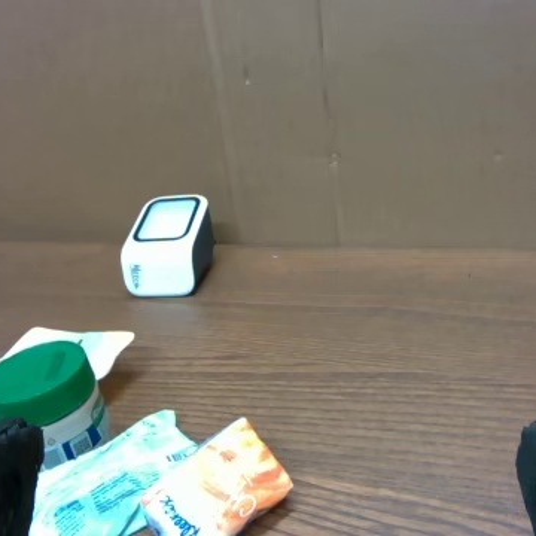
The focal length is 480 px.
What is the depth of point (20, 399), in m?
0.29
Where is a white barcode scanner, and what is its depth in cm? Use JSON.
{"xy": [168, 244], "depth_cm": 56.1}
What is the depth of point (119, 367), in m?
0.46
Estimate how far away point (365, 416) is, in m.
0.36
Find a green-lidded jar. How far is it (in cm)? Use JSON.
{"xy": [40, 386], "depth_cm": 29.9}
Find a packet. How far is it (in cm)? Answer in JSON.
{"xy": [228, 484], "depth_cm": 27.4}
